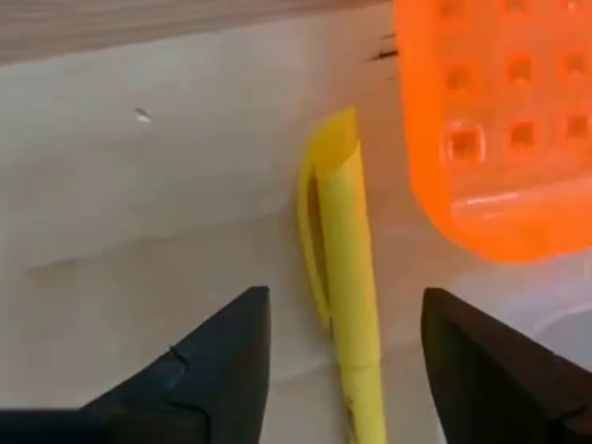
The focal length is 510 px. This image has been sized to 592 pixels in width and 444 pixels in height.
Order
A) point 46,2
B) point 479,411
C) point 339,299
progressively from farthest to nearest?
point 339,299 > point 46,2 > point 479,411

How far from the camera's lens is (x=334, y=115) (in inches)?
4.86

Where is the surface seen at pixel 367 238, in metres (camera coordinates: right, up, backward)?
(0.018, -0.004, -0.127)

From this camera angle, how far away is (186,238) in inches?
4.73

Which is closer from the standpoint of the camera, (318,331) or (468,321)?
(468,321)

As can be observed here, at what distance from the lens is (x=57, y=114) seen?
0.110 metres

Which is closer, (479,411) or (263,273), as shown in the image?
(479,411)

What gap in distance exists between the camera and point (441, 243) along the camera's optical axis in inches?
5.30

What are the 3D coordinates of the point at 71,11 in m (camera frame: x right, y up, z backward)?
(-0.047, 0.044, -0.108)

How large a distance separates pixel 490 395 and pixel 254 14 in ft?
0.303

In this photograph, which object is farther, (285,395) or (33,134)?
(285,395)

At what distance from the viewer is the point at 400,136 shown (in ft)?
0.420

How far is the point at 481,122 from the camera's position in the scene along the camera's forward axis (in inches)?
5.03

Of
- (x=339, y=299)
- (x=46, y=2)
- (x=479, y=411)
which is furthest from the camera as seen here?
(x=339, y=299)

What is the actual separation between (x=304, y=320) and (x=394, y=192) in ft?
0.130

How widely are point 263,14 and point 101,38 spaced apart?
0.118 feet

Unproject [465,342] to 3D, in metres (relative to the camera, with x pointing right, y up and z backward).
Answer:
(0.027, -0.020, -0.082)

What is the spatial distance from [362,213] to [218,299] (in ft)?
0.135

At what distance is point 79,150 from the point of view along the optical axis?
0.368 feet

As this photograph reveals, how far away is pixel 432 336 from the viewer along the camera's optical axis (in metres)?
0.097

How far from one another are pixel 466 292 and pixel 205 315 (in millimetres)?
70

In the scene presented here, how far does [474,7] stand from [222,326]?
0.318 ft

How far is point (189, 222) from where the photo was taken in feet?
0.392
